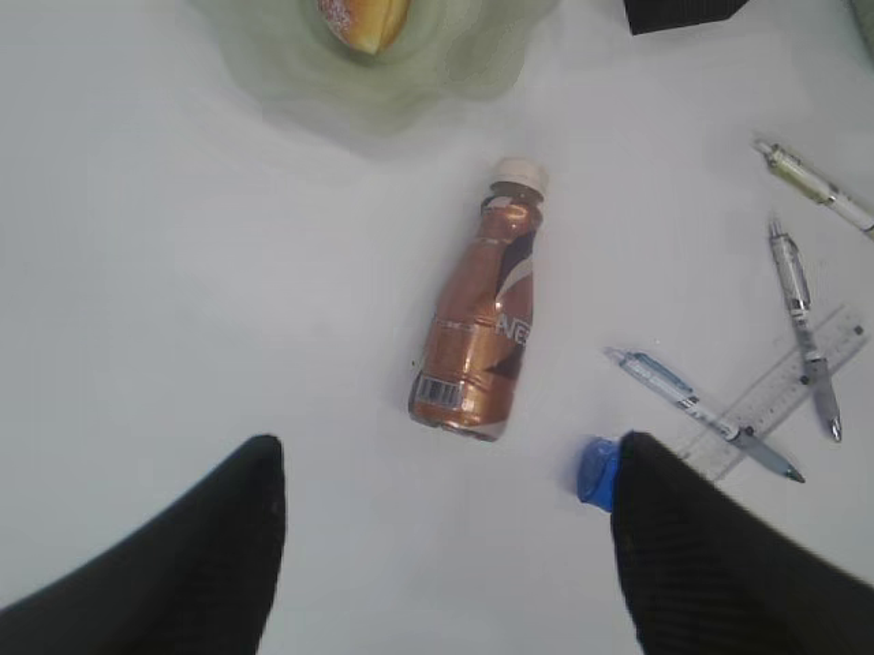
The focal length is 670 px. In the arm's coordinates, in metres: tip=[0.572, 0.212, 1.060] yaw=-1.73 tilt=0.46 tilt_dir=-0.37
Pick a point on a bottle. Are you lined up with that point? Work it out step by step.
Bottle: pixel (481, 326)
Spot straight below the gripper: (392, 397)
Gap right in the picture ≈ 0.045 m
Gap up in the picture ≈ 0.041 m
Picture right, in the arm's axes = (cos(yaw), sin(yaw)) = (cos(-1.73), sin(-1.73)) = (-0.159, -0.987)
Picture up, in the arm's axes = (-sin(yaw), cos(yaw)) = (0.987, -0.159)
Move = gap right × picture right + gap up × picture up = 0.045 × (-0.159, -0.987) + 0.041 × (0.987, -0.159) = (0.033, -0.051) m
New position = tip + move = (0.572, 0.212) + (0.033, -0.051) = (0.605, 0.161) m
Length of the move = √(0.033² + (-0.051)²) = 0.061 m
Lined up (within 0.02 m)? 0.061 ≥ 0.02, so no
